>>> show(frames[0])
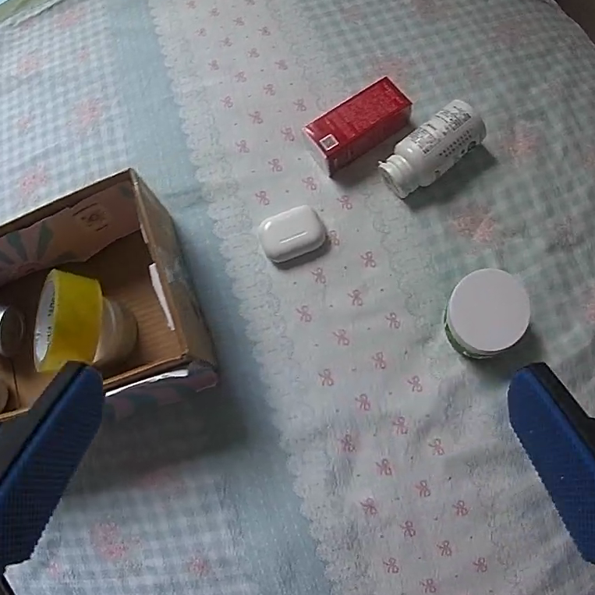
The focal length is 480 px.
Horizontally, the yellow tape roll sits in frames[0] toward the left.
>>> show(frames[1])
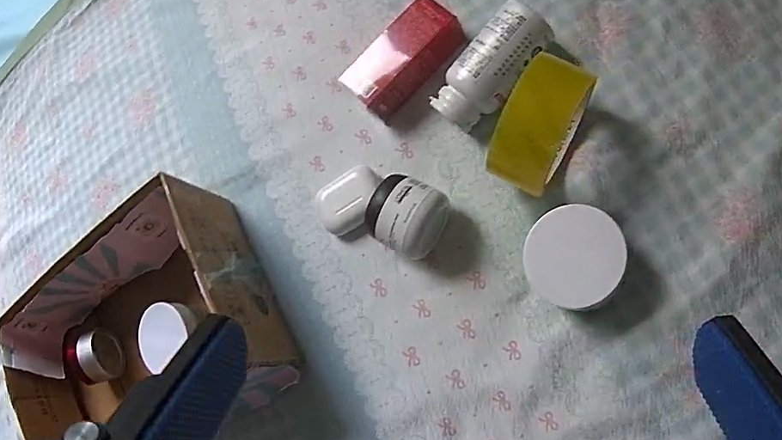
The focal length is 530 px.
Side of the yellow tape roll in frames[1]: right.
